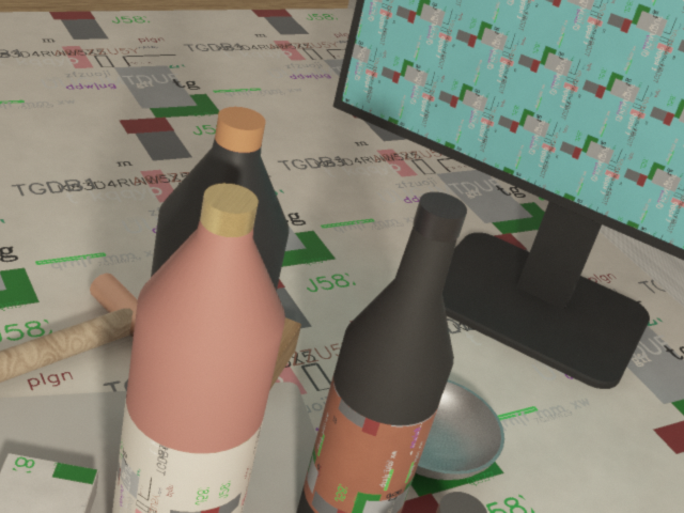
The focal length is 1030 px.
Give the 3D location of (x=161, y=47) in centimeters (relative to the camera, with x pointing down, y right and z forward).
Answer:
(-28.9, -24.9, 142.2)

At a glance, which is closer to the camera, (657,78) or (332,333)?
(657,78)

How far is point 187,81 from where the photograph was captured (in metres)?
1.355

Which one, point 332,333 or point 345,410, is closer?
point 345,410

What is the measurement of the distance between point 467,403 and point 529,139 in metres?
0.273

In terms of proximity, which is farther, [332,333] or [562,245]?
[562,245]

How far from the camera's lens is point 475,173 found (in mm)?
1312

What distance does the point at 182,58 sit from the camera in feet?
4.620

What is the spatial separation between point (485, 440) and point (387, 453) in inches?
8.43

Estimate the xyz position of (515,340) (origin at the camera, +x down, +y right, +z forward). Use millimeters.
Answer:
(83, 173, 1025)

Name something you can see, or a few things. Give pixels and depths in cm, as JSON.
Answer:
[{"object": "bottle", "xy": [200, 368], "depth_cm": 58.1}, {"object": "monitor", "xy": [592, 143], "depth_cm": 98.1}, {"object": "hammer", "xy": [17, 356], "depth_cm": 84.3}]

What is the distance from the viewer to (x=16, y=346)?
85.1cm

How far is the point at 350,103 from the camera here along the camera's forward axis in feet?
3.571

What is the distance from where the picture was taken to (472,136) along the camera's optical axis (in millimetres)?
1037

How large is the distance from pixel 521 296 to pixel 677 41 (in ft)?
1.031

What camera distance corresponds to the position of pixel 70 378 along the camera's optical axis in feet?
2.850

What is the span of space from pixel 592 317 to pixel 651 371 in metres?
0.082

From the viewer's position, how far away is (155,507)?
2.134ft
